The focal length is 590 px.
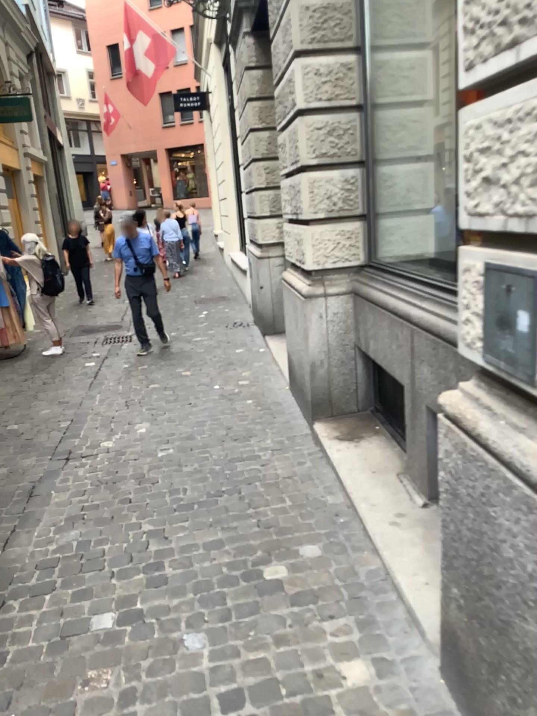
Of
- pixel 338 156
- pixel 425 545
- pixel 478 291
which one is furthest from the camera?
pixel 338 156

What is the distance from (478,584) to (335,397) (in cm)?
248

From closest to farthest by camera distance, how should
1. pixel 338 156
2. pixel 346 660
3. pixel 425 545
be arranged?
1. pixel 346 660
2. pixel 425 545
3. pixel 338 156

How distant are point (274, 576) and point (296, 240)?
86.5 inches

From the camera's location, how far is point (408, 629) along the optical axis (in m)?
2.00

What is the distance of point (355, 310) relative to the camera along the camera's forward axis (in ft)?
12.3

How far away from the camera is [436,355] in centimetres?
250

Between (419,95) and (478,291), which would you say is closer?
(478,291)

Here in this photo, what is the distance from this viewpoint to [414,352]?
278cm

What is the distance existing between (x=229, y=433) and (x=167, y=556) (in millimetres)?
1504

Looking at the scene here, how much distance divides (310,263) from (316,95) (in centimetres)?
101

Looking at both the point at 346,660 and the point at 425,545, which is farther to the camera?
the point at 425,545

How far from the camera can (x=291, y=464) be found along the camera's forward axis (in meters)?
3.44

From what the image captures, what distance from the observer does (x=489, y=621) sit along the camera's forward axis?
1.39 metres

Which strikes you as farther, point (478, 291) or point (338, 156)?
point (338, 156)

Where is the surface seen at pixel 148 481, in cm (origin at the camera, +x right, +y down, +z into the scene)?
(-69, 76, 339)

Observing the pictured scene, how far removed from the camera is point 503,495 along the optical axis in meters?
1.27

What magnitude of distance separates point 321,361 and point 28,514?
1.94 meters

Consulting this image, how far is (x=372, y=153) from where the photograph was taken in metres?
3.63

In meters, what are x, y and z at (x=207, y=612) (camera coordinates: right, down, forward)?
(-0.23, 0.98, 2.20)

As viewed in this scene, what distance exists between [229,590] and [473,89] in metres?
1.93

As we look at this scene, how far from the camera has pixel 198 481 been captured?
3.33 m

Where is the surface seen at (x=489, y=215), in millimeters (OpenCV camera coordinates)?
(499, -302, 1315)
